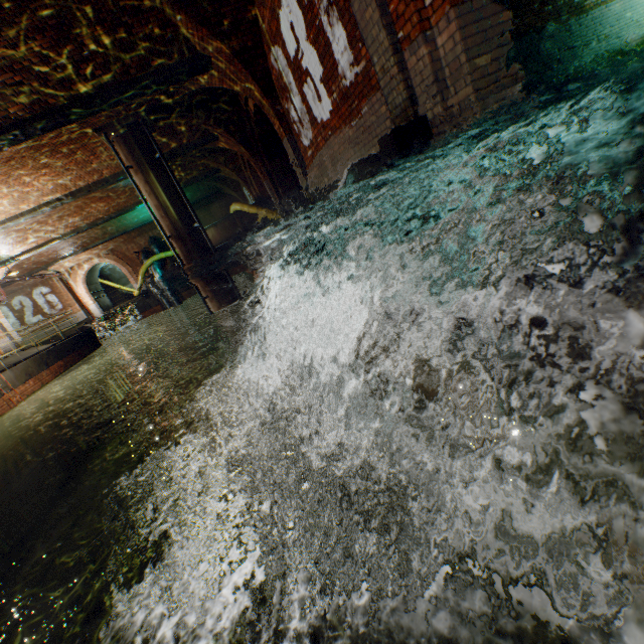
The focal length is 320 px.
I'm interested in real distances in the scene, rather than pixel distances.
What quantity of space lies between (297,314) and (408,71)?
384 cm

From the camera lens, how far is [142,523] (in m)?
9.03

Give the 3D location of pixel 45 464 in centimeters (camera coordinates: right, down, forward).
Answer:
(-984, 507, 1147)

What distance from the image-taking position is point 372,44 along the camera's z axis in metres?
3.81

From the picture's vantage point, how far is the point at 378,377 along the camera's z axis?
2799 mm

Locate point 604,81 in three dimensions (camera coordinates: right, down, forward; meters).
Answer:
(3.55, -3.03, 4.05)

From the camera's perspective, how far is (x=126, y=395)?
18703 millimetres

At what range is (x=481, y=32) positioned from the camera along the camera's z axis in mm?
3139

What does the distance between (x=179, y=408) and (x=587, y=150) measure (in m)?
17.6

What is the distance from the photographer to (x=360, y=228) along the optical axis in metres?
2.95

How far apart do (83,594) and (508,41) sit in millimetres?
12708

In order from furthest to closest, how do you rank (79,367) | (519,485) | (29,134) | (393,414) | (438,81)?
(79,367)
(29,134)
(438,81)
(393,414)
(519,485)

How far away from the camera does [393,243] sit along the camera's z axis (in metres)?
2.49

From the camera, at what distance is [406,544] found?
4.79 ft

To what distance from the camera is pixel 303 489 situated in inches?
288

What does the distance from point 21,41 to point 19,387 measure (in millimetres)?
11713

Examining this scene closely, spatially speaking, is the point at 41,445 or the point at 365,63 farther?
the point at 41,445

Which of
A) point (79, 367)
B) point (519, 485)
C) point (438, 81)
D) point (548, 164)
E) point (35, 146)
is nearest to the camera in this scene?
point (519, 485)

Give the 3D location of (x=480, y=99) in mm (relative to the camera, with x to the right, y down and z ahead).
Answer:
(1608, -2262, 3268)

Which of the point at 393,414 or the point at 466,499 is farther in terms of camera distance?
the point at 393,414

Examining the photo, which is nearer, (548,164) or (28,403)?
(548,164)

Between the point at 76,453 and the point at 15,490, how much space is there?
3.17m

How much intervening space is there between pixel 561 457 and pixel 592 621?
1.82 m
